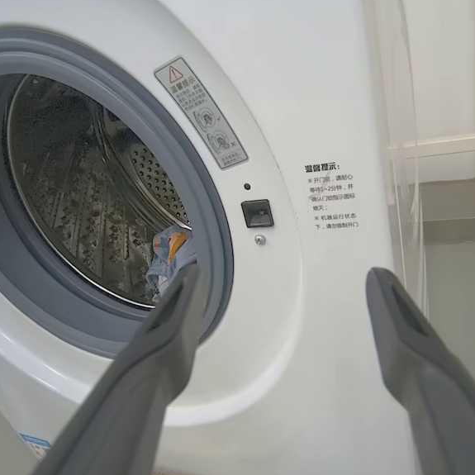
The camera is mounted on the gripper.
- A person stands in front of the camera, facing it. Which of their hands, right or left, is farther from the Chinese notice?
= right
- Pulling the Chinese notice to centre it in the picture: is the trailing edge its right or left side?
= right
